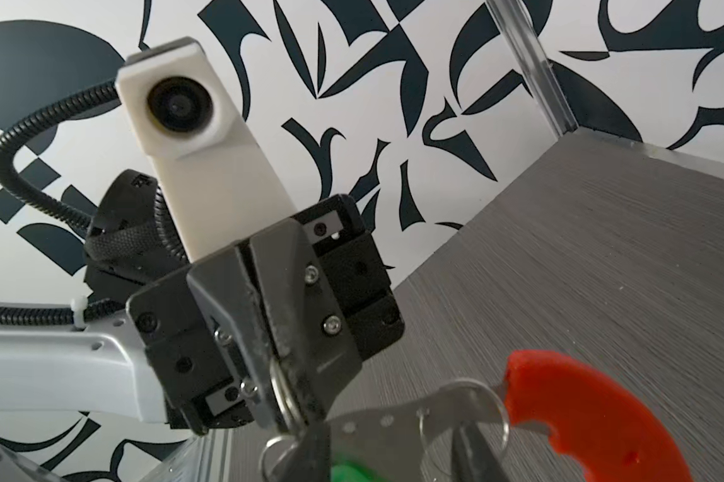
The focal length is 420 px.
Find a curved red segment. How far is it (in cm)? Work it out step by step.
Pixel: (605, 430)
Opposite edges: (583, 466), (641, 403)
Span in pixels = √((641 - 583)² + (466 - 403)²) = 86 px
True span ≈ 2.1 cm
Depth = focal length · true span / span in pixels = 420 · 2.1 / 86 = 10.3 cm
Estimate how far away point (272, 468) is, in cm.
55.2
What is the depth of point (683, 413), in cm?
32.8
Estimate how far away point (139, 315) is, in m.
0.16
